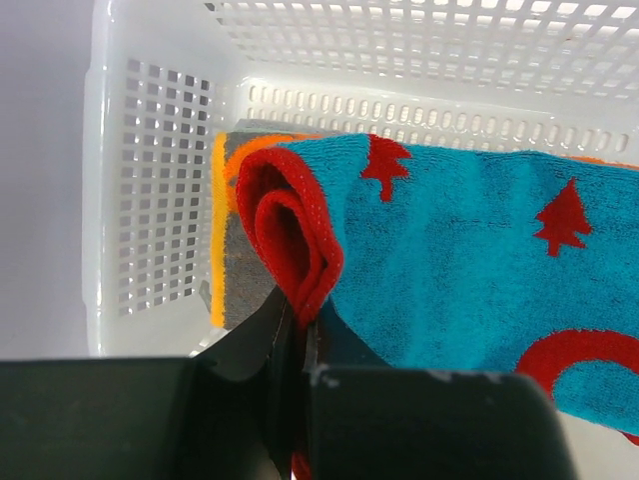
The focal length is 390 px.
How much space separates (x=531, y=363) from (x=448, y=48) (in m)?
0.17

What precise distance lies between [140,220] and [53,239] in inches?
2.24

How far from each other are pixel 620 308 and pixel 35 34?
0.34 meters

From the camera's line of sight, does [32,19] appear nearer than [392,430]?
No

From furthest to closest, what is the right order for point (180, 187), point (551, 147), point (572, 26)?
point (180, 187), point (551, 147), point (572, 26)

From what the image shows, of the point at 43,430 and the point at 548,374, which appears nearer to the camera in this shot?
the point at 43,430

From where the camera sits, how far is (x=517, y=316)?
0.19m

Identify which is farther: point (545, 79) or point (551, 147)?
point (551, 147)

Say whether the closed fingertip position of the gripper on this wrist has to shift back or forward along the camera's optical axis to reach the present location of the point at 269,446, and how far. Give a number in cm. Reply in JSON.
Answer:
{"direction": "back", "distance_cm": 8.7}

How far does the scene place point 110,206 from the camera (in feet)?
0.78

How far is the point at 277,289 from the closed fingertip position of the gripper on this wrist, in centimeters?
2.0

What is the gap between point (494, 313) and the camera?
0.19 meters

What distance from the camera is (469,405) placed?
3.1 cm

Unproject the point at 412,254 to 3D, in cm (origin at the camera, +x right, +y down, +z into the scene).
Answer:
(4.3, 0.4, 17.7)

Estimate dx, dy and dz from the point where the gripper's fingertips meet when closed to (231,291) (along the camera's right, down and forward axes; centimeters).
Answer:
(-5.2, 1.4, 11.2)

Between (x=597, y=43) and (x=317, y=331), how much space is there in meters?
0.20

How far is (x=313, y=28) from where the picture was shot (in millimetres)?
227

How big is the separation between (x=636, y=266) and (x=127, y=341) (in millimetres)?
297

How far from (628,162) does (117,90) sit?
1.017ft

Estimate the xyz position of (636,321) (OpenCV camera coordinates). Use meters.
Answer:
(0.147, 0.035, 0.179)

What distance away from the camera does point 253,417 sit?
0.164ft

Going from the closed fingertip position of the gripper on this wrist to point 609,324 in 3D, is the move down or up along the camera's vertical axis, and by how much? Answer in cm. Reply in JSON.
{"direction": "down", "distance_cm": 2.0}

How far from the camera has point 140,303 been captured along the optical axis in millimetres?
275

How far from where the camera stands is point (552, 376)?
183 mm

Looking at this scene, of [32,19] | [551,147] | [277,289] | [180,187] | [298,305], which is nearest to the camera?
[298,305]

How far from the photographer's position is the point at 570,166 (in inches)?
7.08

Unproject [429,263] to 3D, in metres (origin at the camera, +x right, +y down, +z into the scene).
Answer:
(0.051, 0.009, 0.180)
